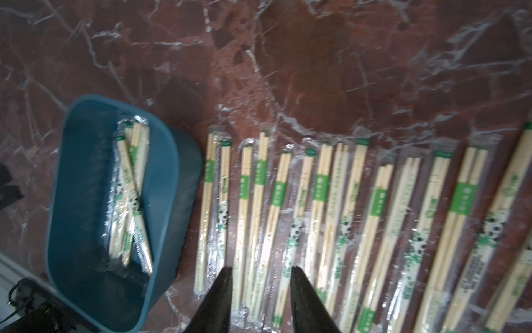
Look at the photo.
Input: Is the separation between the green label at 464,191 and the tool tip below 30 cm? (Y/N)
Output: Y
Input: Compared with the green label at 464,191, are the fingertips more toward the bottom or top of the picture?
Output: bottom
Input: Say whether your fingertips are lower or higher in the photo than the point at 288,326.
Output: higher
